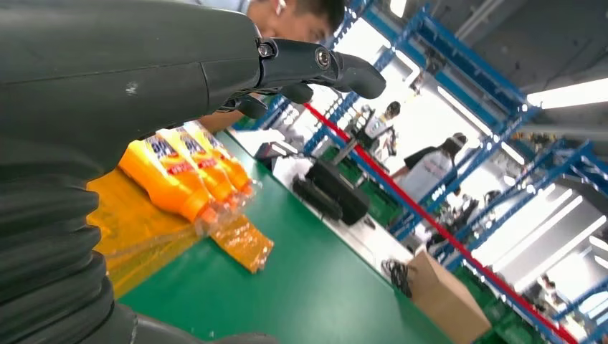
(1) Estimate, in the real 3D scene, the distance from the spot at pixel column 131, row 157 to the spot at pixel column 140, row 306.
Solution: That's roughly 22.6cm.
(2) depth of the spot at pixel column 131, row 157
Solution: 46.6cm, roughly.
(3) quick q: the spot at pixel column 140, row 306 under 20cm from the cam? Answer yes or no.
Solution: No.
